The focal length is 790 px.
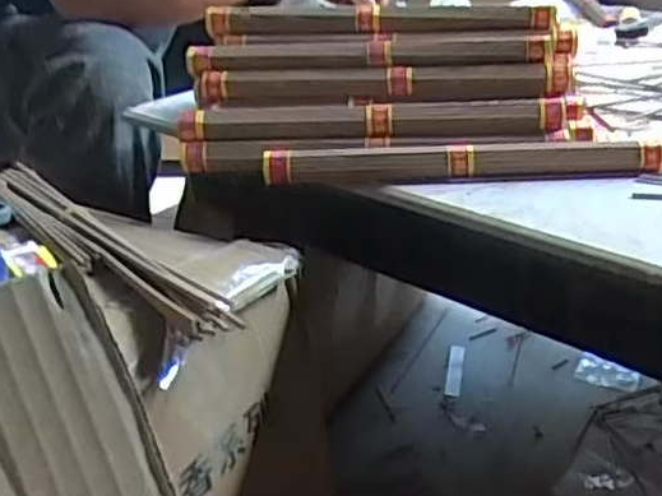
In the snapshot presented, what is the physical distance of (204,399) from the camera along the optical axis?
0.54 m

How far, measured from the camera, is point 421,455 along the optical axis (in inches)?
38.74

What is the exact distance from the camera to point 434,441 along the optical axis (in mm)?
996

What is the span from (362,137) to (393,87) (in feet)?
0.21

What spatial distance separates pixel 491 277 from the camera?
1.883 ft

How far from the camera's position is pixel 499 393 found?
1.06 meters

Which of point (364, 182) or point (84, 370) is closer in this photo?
point (84, 370)

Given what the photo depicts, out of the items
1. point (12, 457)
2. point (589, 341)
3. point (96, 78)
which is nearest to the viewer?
point (12, 457)

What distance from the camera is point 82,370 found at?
10.22 inches

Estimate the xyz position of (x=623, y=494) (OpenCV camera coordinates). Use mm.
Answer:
(334, 282, 855)

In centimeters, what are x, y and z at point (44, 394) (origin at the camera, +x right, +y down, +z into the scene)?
(-8.7, 4.5, 25.4)

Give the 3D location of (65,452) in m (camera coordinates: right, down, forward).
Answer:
(-0.080, 0.063, 0.250)

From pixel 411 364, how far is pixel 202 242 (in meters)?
0.58

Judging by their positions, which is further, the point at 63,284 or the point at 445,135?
the point at 445,135

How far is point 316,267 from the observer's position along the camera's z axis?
95.4cm

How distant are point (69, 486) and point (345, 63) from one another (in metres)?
0.52

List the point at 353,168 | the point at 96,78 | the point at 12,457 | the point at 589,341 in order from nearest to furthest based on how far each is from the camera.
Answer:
the point at 12,457, the point at 589,341, the point at 353,168, the point at 96,78

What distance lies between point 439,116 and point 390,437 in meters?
0.51

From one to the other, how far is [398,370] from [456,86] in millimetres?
563

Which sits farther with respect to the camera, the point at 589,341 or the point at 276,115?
the point at 276,115

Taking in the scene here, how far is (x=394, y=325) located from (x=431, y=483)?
0.25 metres

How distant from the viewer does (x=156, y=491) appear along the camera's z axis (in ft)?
0.84

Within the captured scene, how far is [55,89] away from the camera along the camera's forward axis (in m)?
0.89
